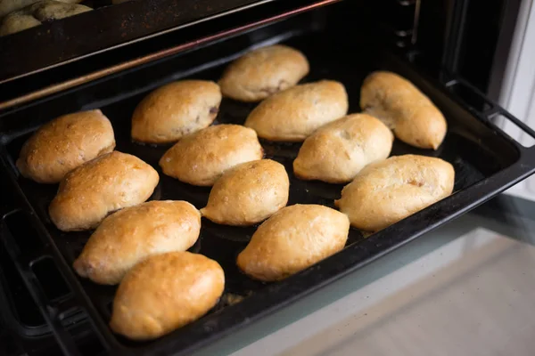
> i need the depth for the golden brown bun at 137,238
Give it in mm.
743
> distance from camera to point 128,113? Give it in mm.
905
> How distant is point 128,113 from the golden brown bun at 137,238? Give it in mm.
200
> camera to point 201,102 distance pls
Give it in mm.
879
